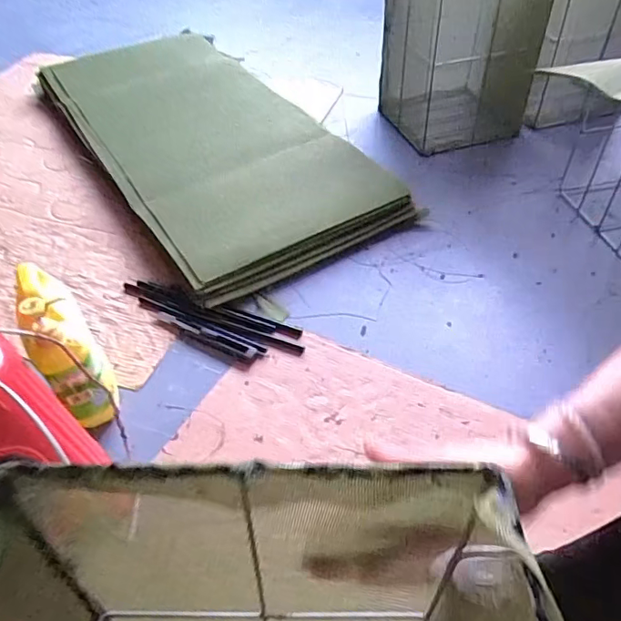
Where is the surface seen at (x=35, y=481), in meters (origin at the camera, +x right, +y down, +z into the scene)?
(-0.153, 0.095, 0.296)

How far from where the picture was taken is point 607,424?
35.3 centimetres

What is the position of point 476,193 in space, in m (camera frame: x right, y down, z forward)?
(0.353, -0.248, 1.129)

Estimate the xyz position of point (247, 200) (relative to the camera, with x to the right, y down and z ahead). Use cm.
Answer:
(-12.2, -21.2, 102.7)

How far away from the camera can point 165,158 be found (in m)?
1.143

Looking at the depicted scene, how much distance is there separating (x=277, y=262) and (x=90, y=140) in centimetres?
63.8

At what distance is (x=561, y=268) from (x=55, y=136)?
3.901ft

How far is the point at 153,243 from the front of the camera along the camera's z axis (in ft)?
3.403

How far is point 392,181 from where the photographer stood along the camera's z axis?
1.084 m

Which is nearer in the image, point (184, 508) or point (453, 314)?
point (184, 508)

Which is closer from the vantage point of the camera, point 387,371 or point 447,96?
point 387,371

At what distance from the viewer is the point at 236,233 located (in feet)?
3.291

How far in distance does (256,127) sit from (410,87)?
0.394 metres

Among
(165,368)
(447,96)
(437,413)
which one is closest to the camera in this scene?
(437,413)

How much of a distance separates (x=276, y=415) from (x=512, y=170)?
786mm

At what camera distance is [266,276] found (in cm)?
94.0

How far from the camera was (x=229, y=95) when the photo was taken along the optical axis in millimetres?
1303

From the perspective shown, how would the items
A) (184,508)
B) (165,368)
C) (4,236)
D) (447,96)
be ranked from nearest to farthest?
(184,508)
(165,368)
(4,236)
(447,96)

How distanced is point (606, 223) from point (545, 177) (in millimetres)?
179

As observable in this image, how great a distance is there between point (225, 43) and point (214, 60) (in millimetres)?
853

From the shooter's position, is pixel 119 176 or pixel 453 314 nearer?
pixel 453 314

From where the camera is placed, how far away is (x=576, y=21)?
3.731ft

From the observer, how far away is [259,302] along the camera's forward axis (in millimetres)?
921
